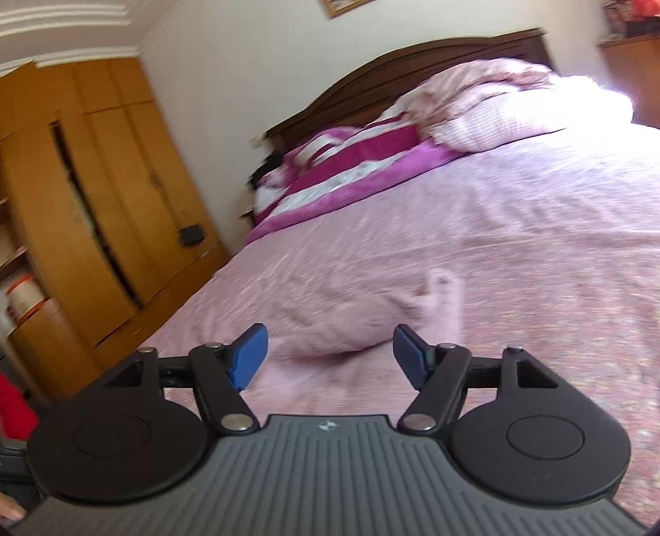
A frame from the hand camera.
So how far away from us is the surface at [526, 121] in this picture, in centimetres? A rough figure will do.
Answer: 91 centimetres
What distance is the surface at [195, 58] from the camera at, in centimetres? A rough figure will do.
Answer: 204 centimetres
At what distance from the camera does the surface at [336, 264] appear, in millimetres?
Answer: 653 millimetres
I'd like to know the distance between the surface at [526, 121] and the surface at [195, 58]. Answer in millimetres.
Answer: 2507 millimetres
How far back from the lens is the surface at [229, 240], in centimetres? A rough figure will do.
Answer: 281 centimetres
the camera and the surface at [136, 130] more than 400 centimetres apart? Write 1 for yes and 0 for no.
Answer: 0
